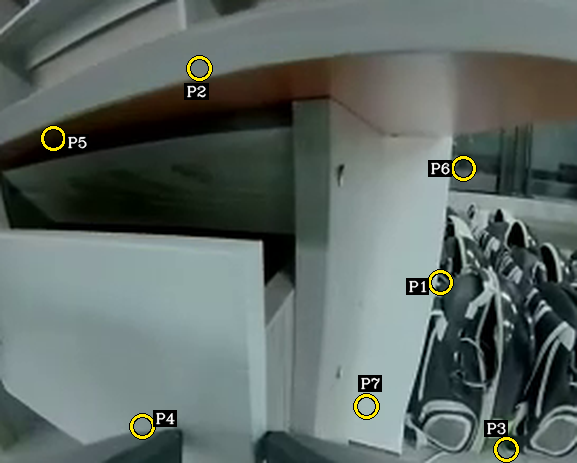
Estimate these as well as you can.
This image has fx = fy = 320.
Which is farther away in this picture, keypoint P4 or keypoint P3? keypoint P3
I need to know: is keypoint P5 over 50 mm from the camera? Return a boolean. true
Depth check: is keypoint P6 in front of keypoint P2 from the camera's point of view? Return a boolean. false
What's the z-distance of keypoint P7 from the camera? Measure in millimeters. approximately 577 mm
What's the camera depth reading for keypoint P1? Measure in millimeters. approximately 946 mm
